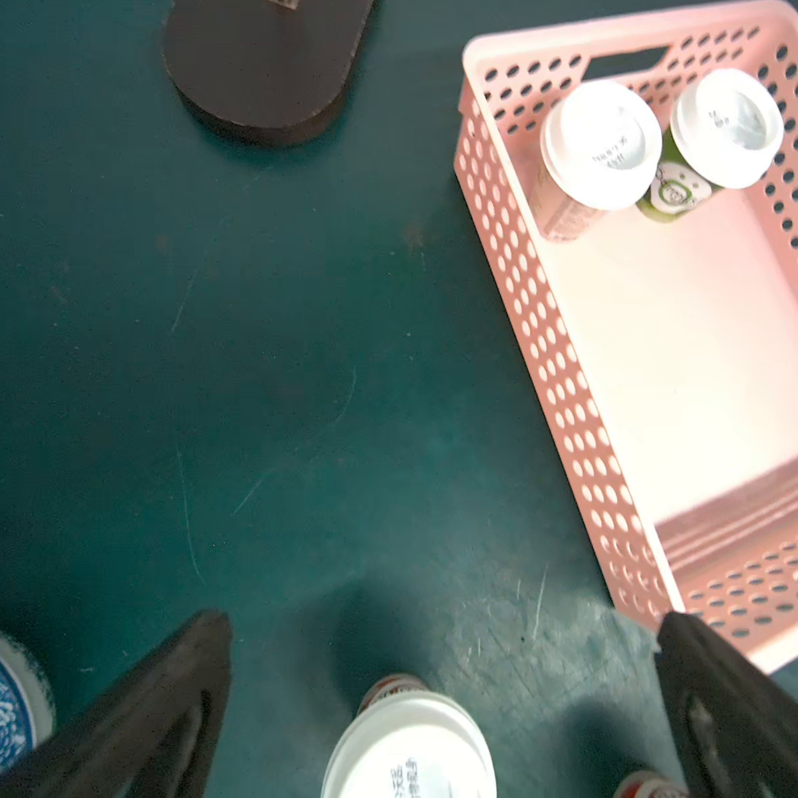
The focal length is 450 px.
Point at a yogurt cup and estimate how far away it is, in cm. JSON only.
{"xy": [410, 749], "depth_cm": 17.7}
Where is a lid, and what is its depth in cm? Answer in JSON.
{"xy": [725, 118], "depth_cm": 28.1}
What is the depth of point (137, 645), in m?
0.23
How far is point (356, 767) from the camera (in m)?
0.17
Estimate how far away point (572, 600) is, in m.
0.28
